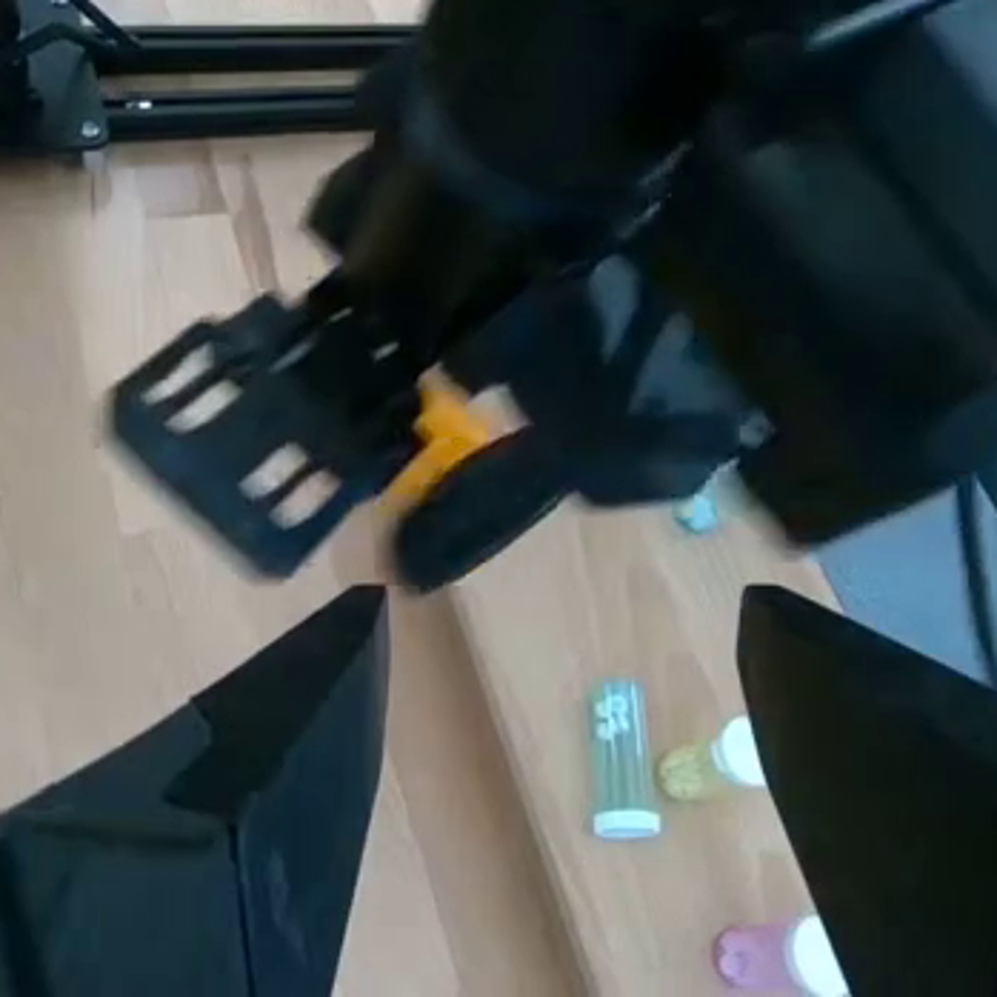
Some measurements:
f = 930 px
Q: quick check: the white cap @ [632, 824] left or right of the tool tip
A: Right.
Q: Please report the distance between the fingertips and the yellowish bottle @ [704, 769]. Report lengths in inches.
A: 13.2 in.
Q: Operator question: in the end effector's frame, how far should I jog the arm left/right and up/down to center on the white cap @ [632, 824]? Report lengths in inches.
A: 2.4 in right and 8.8 in down.
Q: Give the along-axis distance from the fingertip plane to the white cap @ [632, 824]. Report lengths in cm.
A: 21.7 cm.
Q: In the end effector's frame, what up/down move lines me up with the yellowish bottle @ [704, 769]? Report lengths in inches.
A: 8.4 in down.
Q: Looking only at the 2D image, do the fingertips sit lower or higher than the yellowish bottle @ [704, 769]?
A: Higher.
